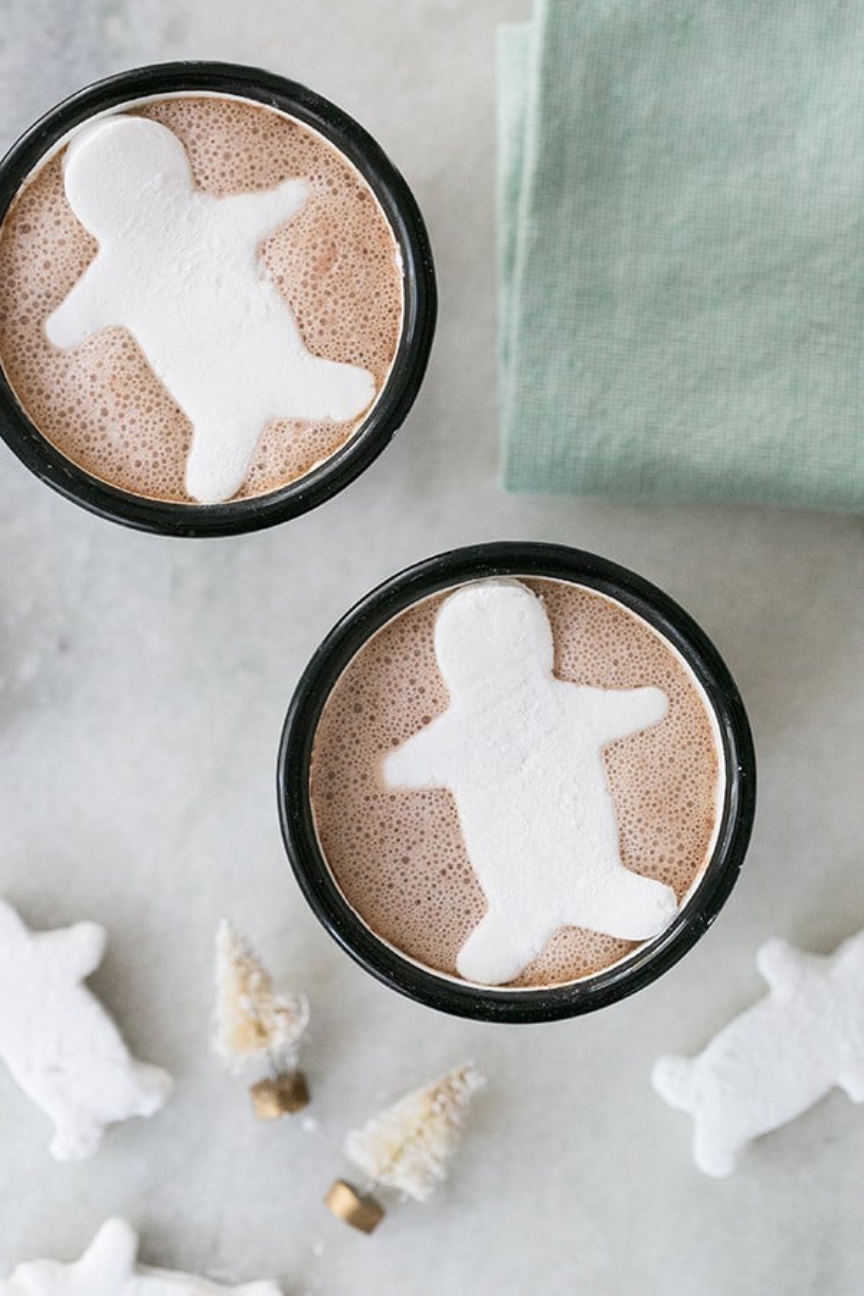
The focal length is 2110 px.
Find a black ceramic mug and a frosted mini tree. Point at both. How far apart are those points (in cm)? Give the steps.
Black ceramic mug: pixel (421, 840), depth ≈ 40.1 cm
Frosted mini tree: pixel (258, 1026), depth ≈ 42.8 cm
Gap across the image ≈ 5.2 cm
Depth gap = 42.8 - 40.1 = 2.7 cm
Distance = sqrt(gap across the image^2 + depth gap^2) = sqrt(5.2^2 + 2.7^2) = 5.9 cm
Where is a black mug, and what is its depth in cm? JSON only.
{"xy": [442, 982], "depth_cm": 39.9}
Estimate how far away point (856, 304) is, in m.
0.40
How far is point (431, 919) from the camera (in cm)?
40.3
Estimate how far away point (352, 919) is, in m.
0.40
